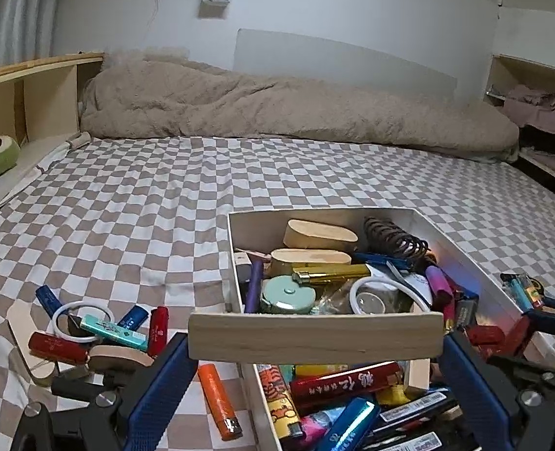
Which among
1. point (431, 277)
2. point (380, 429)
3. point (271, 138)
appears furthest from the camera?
point (271, 138)

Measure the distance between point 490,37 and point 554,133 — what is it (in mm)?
728

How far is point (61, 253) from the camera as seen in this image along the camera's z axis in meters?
0.39

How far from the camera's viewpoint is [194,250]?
1.516 feet

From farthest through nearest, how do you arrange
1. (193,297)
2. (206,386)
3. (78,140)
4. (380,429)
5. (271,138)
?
(271,138) > (78,140) > (193,297) > (206,386) > (380,429)

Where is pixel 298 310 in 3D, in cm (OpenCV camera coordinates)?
(1.8, 7.4, 25.6)

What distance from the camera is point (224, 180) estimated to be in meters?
0.69

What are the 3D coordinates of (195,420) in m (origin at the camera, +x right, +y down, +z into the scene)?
(-0.081, 0.174, 0.226)

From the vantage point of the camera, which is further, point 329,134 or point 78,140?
point 329,134

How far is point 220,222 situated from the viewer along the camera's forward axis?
537 mm

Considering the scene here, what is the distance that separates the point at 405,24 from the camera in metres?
1.13

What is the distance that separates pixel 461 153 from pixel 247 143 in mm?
908

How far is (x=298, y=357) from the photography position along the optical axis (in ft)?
0.32

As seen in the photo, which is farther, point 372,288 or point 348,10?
point 348,10

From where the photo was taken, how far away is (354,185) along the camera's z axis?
73.9 cm

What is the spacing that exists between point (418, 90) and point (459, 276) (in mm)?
1366

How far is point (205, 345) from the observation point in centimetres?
10.0

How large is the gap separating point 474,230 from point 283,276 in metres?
0.56

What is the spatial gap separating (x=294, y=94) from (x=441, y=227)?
743 millimetres

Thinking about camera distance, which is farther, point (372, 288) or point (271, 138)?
point (271, 138)

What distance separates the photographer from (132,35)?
99.9cm

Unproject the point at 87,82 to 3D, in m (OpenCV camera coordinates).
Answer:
(-0.753, -0.566, 0.901)

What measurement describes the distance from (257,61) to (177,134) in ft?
1.71
